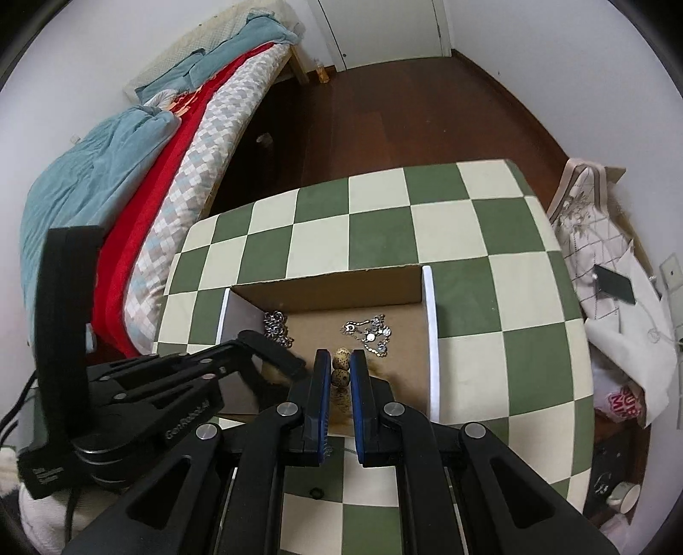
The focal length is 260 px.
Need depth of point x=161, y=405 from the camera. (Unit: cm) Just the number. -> 9
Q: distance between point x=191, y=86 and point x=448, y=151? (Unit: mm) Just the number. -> 1588
